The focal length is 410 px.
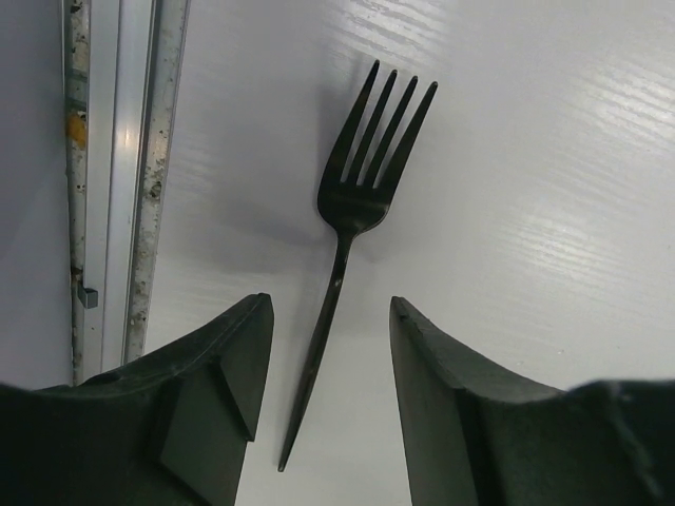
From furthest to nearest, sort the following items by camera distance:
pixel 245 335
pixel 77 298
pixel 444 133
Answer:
pixel 77 298 → pixel 444 133 → pixel 245 335

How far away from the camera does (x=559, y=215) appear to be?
0.163m

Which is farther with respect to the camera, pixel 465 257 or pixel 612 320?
pixel 612 320

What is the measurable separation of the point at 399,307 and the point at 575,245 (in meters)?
0.094

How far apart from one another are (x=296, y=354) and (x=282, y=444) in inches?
2.65

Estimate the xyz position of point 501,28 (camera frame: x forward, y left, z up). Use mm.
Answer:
(126, -49, 70)

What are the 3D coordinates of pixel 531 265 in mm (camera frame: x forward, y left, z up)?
(175, -80, -3)

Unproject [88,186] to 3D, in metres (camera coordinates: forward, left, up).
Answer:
(0.189, 0.117, 0.033)

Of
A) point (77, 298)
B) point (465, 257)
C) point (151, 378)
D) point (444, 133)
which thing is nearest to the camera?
point (151, 378)

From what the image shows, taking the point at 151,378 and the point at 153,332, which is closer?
the point at 151,378

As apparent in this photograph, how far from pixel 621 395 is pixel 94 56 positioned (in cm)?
19.3

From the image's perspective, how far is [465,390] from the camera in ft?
0.214

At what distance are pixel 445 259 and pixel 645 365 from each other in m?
0.139

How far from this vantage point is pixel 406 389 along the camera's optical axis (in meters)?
0.105

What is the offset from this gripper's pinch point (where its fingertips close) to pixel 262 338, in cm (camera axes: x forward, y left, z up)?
(-1.8, 2.1, -1.0)

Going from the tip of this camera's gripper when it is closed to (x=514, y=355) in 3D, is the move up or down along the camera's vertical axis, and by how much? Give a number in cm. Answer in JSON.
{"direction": "down", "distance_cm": 3.3}

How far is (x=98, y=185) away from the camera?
0.185m

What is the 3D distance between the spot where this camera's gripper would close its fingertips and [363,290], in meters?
0.028

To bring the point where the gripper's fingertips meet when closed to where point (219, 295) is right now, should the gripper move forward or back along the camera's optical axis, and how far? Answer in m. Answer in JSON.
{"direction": "forward", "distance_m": 0.020}

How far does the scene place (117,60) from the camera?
138 millimetres

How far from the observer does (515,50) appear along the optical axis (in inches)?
5.09

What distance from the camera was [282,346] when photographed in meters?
0.187

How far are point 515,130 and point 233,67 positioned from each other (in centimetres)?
9.6

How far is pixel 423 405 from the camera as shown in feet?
0.272

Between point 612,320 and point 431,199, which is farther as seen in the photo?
point 612,320

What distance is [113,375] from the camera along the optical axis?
0.244ft

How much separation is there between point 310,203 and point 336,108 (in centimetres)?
3.5
